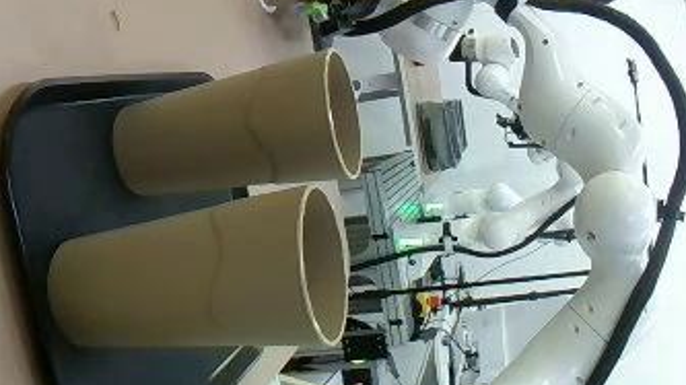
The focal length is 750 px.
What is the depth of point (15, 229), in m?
0.38
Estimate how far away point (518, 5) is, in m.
0.92
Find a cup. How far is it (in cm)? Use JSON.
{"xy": [275, 122], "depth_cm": 45.3}
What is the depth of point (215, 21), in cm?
70.1
